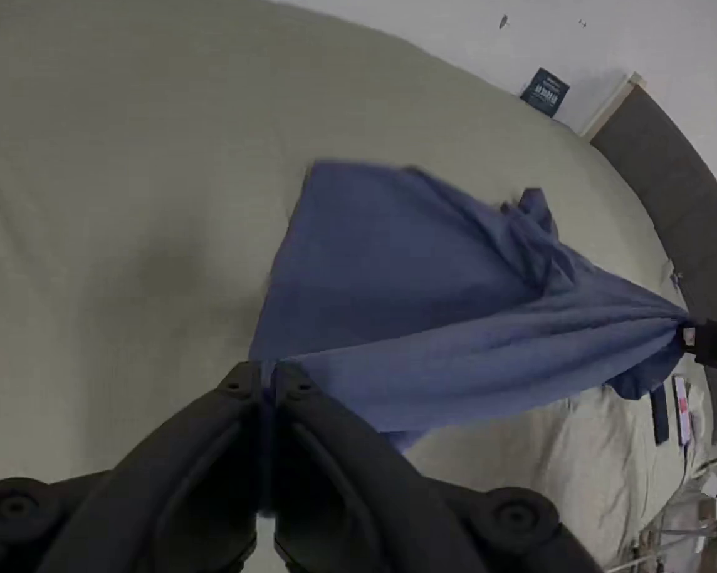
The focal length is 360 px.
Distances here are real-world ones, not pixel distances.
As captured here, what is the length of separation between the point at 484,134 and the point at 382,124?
280 mm

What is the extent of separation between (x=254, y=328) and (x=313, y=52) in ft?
1.732

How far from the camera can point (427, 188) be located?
0.389m

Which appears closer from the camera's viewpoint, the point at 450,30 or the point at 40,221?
the point at 40,221

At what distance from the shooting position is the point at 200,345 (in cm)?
23.3

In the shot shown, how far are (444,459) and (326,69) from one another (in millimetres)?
572

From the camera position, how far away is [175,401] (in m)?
0.209

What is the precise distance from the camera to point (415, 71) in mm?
698

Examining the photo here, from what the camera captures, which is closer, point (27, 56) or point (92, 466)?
point (92, 466)

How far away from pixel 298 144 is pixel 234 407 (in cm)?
35.4

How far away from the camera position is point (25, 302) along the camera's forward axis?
0.175 m

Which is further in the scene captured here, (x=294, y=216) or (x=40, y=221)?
(x=294, y=216)

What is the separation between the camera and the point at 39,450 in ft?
0.486

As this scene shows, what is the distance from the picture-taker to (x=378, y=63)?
0.630 m

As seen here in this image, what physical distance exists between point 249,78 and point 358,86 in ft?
0.643

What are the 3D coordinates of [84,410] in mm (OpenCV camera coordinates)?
(-167, 90, 175)

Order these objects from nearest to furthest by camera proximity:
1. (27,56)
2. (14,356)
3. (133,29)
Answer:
(14,356), (27,56), (133,29)

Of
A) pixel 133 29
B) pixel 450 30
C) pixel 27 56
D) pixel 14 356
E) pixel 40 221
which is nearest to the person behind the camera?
pixel 14 356

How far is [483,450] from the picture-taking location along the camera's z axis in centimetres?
30.7

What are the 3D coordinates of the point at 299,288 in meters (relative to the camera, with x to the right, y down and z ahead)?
(-0.046, 0.002, 0.276)

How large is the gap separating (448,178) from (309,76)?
26.6 centimetres

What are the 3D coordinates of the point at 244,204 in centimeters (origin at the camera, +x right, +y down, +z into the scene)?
(-10.3, -7.4, 30.3)

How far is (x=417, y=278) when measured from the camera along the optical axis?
1.054 feet
